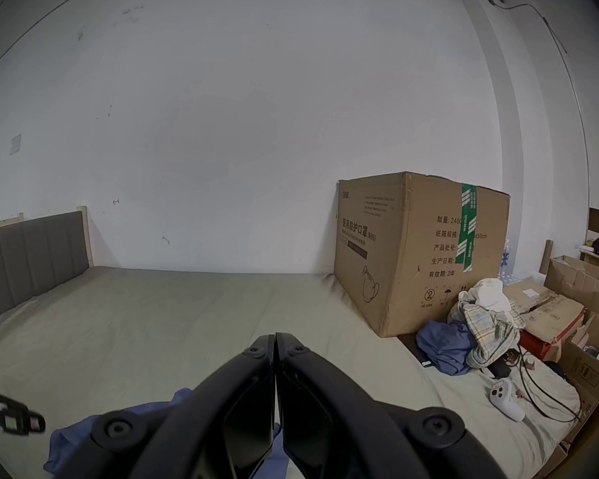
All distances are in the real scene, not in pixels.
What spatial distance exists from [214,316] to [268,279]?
406 millimetres

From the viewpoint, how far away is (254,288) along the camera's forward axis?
0.961 meters

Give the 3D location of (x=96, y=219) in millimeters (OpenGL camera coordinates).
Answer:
(-1234, 121, -984)

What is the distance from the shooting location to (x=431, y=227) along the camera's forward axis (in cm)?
57.9

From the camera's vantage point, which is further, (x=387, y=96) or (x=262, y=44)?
(x=387, y=96)

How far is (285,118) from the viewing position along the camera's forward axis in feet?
3.420

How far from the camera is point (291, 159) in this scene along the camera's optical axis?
1.093m

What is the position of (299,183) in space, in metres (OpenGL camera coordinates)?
(0.003, 0.285, -1.124)

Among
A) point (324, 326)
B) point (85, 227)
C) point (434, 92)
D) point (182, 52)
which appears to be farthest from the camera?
point (434, 92)

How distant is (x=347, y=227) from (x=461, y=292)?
22.15 inches

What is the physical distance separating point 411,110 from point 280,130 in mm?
807

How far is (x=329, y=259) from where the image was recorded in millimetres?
1229

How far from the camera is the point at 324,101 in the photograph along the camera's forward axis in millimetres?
1044

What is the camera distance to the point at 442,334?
1.743 feet

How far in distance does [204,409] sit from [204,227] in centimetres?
115.7

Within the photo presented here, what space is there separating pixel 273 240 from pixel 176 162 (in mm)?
662

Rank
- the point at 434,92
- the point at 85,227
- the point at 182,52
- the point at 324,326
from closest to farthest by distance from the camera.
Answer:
the point at 324,326 → the point at 182,52 → the point at 85,227 → the point at 434,92

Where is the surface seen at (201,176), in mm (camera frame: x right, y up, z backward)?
(-499, 326, -1047)

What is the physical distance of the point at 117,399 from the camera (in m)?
0.284

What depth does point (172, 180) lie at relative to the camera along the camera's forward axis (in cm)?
102.7

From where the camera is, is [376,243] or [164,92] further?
[164,92]

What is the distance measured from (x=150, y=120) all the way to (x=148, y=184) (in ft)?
1.210
